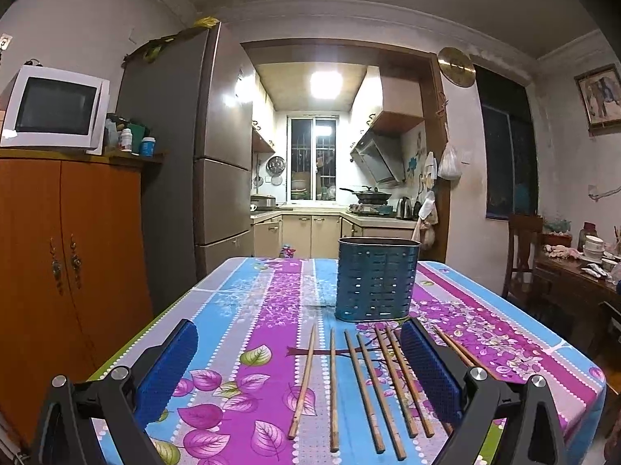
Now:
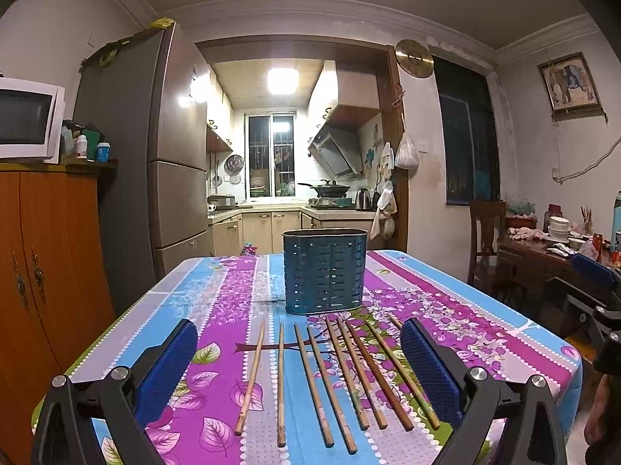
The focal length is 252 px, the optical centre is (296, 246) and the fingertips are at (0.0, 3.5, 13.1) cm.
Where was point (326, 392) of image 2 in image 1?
[377, 399]
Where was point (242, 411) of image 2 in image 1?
[296, 416]
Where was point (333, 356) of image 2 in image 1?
[383, 365]
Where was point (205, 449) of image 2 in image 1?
[257, 452]
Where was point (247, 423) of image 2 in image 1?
[300, 428]
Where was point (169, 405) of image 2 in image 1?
[217, 406]
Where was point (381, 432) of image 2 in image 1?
[428, 440]
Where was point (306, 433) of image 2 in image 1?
[358, 440]
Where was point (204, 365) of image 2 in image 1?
[255, 367]
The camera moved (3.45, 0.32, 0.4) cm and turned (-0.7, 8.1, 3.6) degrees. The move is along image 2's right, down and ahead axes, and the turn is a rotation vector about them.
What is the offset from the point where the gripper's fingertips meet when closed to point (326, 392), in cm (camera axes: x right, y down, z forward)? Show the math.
Same point in image 1: (377, 399)
Lens distortion: too large to triangulate
Depth ~ 24.6 cm
Right of the camera ~ 3.3 cm
Down from the camera ~ 16.2 cm
Offset = (right, down, depth) - fingertips = (3.3, 16.2, 24.6) - (0.0, 3.5, 13.1) = (3.3, 12.7, 11.5) cm
Between the fingers? no
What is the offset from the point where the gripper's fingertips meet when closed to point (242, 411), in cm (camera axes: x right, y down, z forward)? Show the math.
Same point in image 1: (296, 416)
Lens distortion: too large to triangulate
Depth ~ 21.0 cm
Right of the camera ~ -5.4 cm
Down from the camera ~ 16.6 cm
Offset = (right, down, depth) - fingertips = (-5.4, 16.6, 21.0) - (0.0, 3.5, 13.1) = (-5.4, 13.1, 7.9) cm
Between the fingers? no
